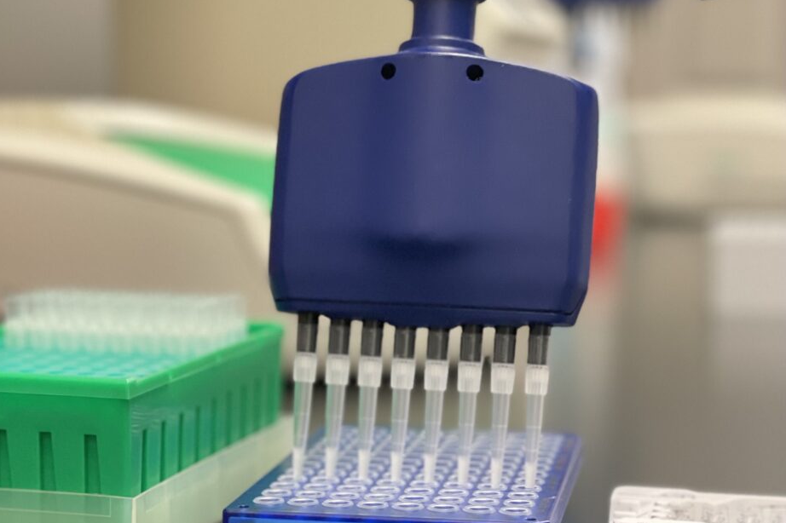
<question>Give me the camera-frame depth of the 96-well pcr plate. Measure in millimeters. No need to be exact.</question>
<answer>approx. 497mm</answer>
